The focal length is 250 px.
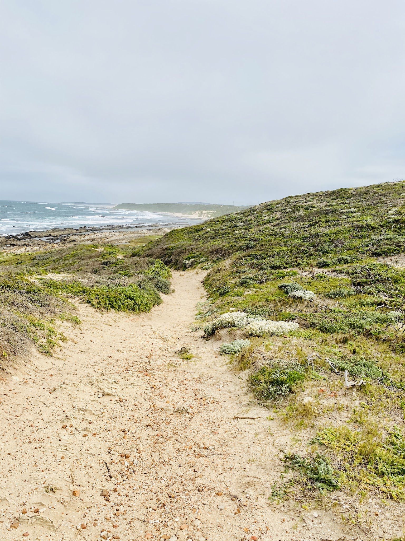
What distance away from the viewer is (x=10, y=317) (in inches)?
312

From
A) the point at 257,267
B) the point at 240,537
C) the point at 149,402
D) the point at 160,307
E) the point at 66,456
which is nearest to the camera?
the point at 240,537

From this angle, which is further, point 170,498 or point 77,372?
point 77,372

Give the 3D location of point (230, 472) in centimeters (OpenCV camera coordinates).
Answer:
(49, 355, 445)

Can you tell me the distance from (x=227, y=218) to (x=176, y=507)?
47644mm

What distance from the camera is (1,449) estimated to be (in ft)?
14.5

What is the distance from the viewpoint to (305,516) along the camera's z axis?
3.56 metres

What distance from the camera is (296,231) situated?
26734 mm

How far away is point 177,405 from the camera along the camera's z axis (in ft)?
21.0

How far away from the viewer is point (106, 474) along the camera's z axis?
14.4 feet

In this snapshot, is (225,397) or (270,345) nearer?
(225,397)

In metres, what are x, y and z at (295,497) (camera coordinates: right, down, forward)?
(1.41, 3.42, 3.81)

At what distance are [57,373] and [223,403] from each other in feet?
15.5

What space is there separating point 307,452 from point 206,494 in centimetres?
190

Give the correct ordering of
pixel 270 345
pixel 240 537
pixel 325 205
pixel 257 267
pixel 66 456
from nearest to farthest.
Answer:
1. pixel 240 537
2. pixel 66 456
3. pixel 270 345
4. pixel 257 267
5. pixel 325 205

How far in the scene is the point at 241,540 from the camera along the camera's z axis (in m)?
3.39

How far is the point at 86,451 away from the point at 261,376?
14.2 feet

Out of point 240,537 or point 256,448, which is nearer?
point 240,537

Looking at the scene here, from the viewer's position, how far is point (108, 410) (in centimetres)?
600

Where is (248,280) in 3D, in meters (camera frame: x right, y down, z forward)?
(3.04, 0.65, 16.56)

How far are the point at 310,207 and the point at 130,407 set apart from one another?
37.1 m

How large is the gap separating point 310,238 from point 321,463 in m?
21.4

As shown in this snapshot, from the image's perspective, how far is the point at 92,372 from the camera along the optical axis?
7598 millimetres
